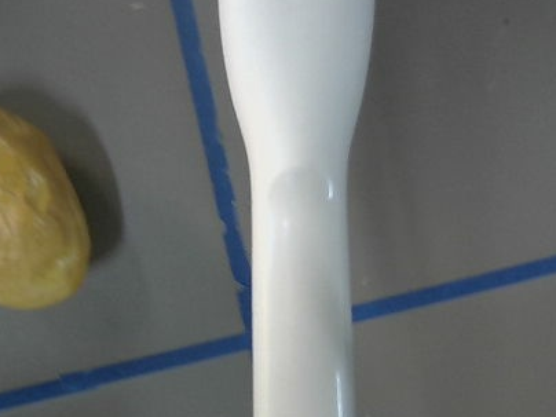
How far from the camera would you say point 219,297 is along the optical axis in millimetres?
324

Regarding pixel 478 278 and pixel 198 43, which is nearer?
pixel 198 43

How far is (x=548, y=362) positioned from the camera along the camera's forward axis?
13.95 inches

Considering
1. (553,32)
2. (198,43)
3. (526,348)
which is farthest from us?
(526,348)

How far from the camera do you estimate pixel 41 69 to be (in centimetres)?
29.4

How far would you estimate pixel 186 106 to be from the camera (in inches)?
12.03

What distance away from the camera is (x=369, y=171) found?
32.3cm

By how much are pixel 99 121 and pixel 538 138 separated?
0.717ft

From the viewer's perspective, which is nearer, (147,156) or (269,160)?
(269,160)

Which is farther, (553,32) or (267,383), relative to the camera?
(553,32)

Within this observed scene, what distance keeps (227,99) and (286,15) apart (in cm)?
15.9

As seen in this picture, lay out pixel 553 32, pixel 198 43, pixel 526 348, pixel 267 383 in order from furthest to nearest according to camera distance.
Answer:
pixel 526 348
pixel 553 32
pixel 198 43
pixel 267 383

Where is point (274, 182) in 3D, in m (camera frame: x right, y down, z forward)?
(-0.001, -0.006, 0.149)

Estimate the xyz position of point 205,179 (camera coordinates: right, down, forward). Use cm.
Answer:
(-3.5, -1.4, 31.3)

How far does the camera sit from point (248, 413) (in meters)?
0.34

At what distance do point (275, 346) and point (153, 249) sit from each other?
7.22 inches

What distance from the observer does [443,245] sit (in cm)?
33.4

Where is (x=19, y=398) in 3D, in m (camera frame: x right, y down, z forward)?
(-0.132, 0.097, 0.319)

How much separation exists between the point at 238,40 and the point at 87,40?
164 mm

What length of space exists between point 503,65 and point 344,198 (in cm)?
20.4

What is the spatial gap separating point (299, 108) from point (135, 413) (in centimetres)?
23.6

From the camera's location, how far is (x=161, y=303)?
320 millimetres

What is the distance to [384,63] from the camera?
0.31 m
